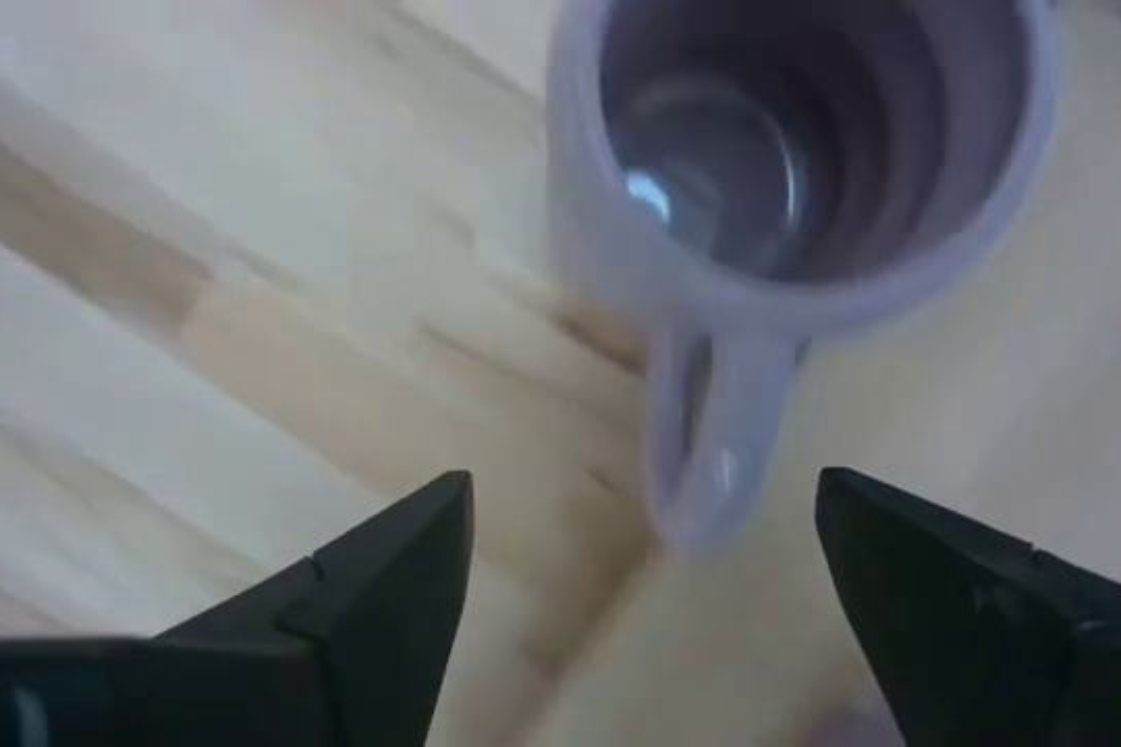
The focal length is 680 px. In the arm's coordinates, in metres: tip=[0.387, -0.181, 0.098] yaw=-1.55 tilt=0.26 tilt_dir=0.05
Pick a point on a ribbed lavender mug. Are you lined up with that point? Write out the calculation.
Ribbed lavender mug: at (798, 142)
Going straight down, the gripper lands at: (616, 402)
Error right in the image ≈ 0.051 m
Error up in the image ≈ 0.077 m
Image right, in the arm's axes = (cos(yaw), sin(yaw)) = (cos(-1.55), sin(-1.55)) = (0.021, -1.000)
Image up, in the arm's axes = (-sin(yaw), cos(yaw)) = (1.000, 0.021)
Move = error right × image right + error up × image up = 0.051 × (0.021, -1.000) + 0.077 × (1.000, 0.021) = (0.078, -0.049) m
Target = tip + move = (0.387, -0.181) + (0.078, -0.049) = (0.465, -0.230) m
Distance to move = √(0.078² + (-0.049)²) = 0.092 m
Lined up (within 0.02 m)? 0.092 ≥ 0.02, so no
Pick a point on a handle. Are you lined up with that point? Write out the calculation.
Handle: at (752, 382)
Going straight down, the gripper lands at: (616, 402)
Error right in the image ≈ 0.020 m
Error up in the image ≈ 0.017 m
Image right, in the arm's axes = (cos(yaw), sin(yaw)) = (cos(-1.55), sin(-1.55)) = (0.021, -1.000)
Image up, in the arm's axes = (-sin(yaw), cos(yaw)) = (1.000, 0.021)
Move = error right × image right + error up × image up = 0.020 × (0.021, -1.000) + 0.017 × (1.000, 0.021) = (0.017, -0.020) m
Target = tip + move = (0.387, -0.181) + (0.017, -0.020) = (0.404, -0.201) m
Distance to move = √(0.017² + (-0.020)²) = 0.026 m
Lined up (within 0.02 m)? 0.026 ≥ 0.02, so no
